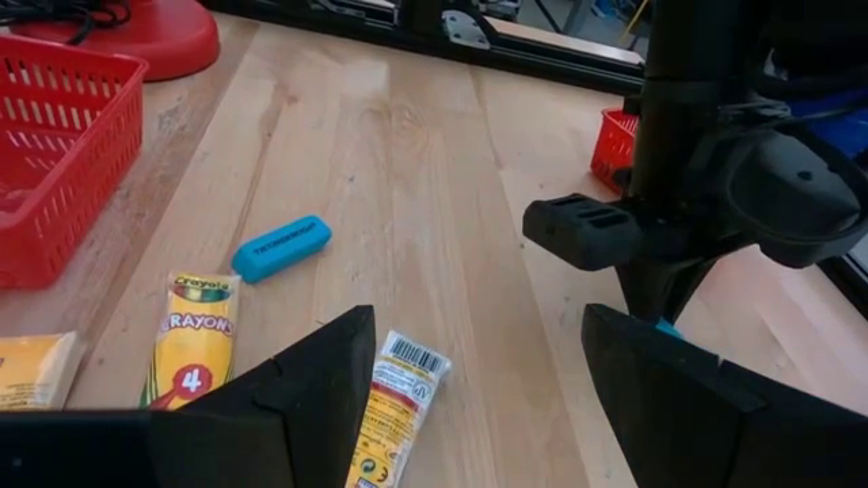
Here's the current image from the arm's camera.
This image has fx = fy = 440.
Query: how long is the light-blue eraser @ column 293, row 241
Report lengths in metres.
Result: 0.058 m
